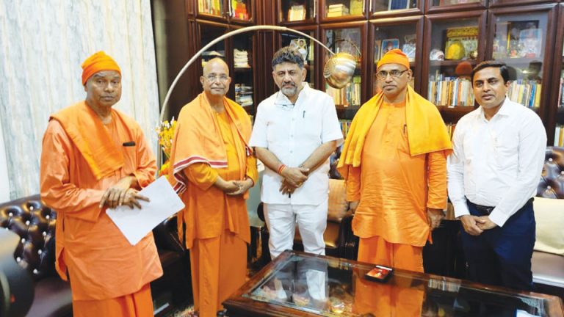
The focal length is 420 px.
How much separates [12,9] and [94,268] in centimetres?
167

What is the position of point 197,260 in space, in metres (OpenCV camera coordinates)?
(-0.49, 0.58, 2.44)

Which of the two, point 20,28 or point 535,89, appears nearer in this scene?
point 20,28

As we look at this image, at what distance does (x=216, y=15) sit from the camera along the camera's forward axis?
11.5ft

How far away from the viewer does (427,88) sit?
3502 millimetres

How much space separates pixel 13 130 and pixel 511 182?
8.80 feet

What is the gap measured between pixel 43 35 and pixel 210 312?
1950 mm

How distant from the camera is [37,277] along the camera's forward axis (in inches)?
86.8

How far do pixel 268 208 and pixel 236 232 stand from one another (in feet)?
0.77

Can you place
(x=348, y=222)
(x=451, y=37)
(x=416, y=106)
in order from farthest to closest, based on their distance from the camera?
(x=451, y=37)
(x=348, y=222)
(x=416, y=106)

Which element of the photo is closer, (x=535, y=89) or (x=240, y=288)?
(x=240, y=288)

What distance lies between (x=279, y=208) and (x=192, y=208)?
493 millimetres

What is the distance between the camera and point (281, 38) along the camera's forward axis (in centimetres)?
396

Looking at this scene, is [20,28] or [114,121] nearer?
[114,121]

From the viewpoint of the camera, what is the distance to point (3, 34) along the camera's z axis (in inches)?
94.7

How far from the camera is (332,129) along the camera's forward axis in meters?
2.40

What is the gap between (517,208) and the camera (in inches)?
75.9

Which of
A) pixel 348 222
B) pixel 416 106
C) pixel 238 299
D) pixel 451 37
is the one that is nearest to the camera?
pixel 238 299

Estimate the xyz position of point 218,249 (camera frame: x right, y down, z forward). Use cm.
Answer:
(-36, 51, 239)

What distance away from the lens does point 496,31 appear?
10.6ft

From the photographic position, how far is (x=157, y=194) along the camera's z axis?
1815 mm

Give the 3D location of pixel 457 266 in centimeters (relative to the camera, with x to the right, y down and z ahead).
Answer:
(115, 71, 278)

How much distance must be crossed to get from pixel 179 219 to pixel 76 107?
94cm
